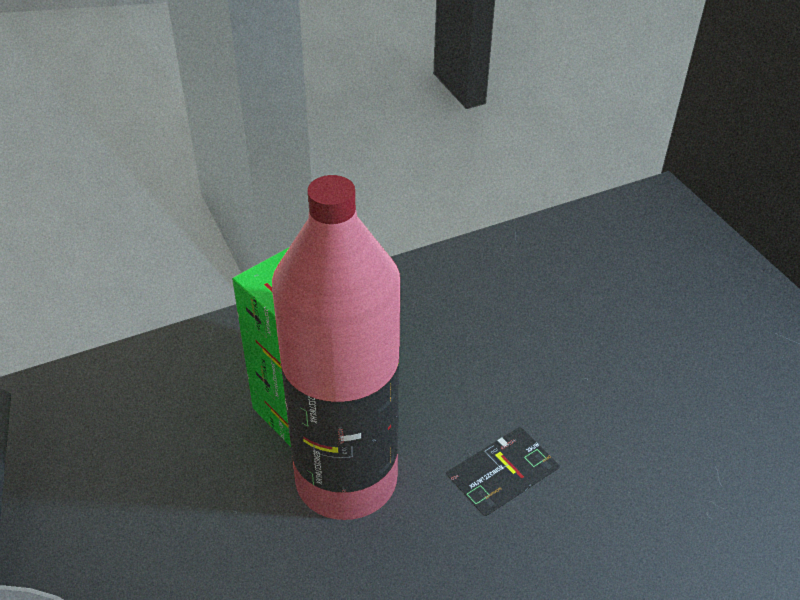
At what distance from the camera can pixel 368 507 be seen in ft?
2.52

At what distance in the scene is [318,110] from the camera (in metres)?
2.88

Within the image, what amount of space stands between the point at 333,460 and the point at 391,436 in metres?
0.05

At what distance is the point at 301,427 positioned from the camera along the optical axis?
701 mm

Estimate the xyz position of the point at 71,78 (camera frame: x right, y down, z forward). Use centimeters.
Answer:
(-105.6, -71.2, 299.2)

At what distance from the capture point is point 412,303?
95.2 cm

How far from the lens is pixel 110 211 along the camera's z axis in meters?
2.52

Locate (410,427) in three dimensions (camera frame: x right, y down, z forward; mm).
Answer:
(9, 115, 840)

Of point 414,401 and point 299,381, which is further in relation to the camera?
point 414,401

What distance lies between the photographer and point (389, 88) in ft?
9.74

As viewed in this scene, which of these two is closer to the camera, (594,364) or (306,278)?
(306,278)

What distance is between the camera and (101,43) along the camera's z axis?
3150mm

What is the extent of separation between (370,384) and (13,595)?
303 millimetres

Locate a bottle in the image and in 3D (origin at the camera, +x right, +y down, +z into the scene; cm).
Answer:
[339, 356], at (-4.1, 3.8, 62.8)

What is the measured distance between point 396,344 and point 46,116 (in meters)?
2.50

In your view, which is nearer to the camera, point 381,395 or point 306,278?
point 306,278

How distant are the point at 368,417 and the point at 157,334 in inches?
12.70

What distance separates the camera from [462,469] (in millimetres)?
807
